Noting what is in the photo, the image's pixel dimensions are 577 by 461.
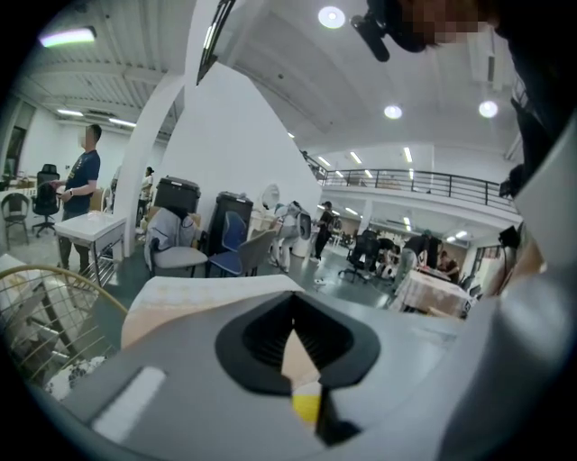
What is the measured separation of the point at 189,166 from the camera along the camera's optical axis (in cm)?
191.5

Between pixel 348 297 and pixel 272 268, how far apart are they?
1409 millimetres

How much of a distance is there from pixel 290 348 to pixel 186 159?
2753 mm

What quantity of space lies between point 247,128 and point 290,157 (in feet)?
4.15

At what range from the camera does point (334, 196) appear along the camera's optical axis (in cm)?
553.4

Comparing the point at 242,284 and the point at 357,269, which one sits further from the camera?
the point at 357,269

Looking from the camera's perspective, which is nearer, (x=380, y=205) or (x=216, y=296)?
(x=216, y=296)

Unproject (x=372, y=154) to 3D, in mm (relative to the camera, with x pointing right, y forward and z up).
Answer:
(4539, 6103, 3817)

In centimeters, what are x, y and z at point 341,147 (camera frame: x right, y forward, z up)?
(270.2, 610.9, 399.9)

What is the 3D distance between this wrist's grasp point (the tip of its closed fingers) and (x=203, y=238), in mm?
1346

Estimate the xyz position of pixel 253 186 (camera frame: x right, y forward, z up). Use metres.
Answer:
(-0.736, 2.769, 0.817)

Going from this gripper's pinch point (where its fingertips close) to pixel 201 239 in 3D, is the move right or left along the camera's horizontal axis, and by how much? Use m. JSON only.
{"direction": "left", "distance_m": 0.848}

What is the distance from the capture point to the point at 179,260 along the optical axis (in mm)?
868

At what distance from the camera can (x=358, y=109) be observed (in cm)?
416.6

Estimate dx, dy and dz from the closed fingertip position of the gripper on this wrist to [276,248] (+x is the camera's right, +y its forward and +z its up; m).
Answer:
(-0.239, 2.443, -0.387)

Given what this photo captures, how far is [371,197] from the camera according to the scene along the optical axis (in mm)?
4470

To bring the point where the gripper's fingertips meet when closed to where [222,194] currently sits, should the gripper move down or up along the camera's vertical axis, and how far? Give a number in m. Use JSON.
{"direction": "up", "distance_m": 0.506}

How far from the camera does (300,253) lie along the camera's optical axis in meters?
3.73

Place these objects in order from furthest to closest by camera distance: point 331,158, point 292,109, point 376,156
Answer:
point 331,158 > point 376,156 > point 292,109

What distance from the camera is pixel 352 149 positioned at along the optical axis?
19.501ft

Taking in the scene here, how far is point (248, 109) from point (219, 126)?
2.456ft

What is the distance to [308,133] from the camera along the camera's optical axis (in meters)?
6.62

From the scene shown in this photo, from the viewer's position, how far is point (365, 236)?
2650mm

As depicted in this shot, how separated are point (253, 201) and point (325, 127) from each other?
6.02 m

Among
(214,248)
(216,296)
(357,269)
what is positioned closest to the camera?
(216,296)

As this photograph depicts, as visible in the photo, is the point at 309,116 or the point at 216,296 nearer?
the point at 216,296

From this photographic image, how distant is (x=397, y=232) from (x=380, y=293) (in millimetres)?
2974
